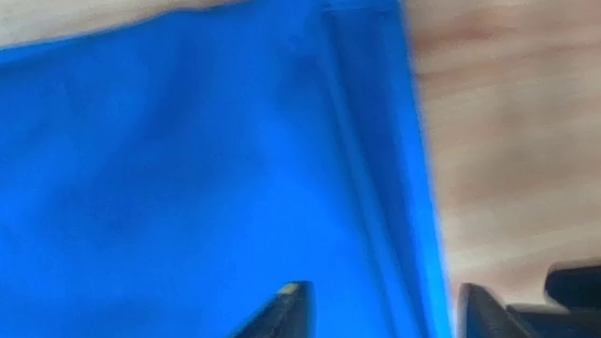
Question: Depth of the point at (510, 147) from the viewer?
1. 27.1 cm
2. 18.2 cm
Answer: 1

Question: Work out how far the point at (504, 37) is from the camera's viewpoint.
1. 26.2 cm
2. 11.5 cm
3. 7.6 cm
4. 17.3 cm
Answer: 1

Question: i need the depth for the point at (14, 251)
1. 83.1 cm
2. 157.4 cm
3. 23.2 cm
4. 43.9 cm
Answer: 3

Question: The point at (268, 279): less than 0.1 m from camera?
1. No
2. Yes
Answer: 1

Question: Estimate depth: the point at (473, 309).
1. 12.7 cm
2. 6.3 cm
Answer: 1

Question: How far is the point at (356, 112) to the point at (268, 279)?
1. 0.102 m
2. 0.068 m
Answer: 2

